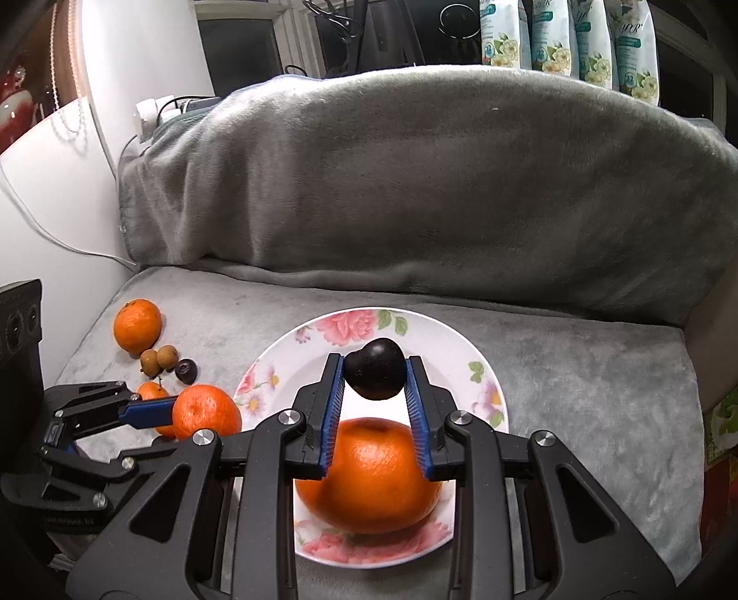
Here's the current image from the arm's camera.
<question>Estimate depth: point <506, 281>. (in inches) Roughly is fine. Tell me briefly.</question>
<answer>Along the camera's viewing axis, point <506, 281> is 9 inches out.</answer>
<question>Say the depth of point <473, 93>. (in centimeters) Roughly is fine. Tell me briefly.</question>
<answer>Point <473, 93> lies at roughly 14 centimeters from the camera.</answer>
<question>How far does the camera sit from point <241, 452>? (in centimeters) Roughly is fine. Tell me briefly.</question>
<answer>Along the camera's viewing axis, point <241, 452> is 7 centimeters out.</answer>
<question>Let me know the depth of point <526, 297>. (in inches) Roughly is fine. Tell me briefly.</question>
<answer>The z-distance from the camera to point <526, 297> is 9 inches.</answer>
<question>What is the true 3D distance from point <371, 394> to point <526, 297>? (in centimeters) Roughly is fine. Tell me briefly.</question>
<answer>The estimated distance from point <526, 297> to point <371, 394> is 19 centimeters.</answer>
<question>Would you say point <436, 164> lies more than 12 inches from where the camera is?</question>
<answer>No.</answer>
